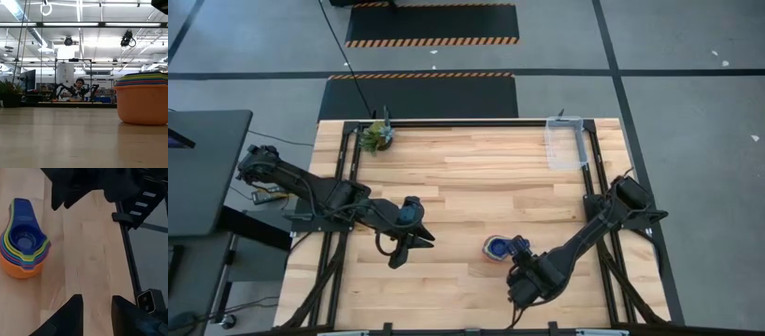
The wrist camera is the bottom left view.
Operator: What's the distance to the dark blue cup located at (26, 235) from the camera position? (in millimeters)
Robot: 355 millimeters
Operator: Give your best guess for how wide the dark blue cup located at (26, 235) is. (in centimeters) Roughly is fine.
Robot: 5 centimeters
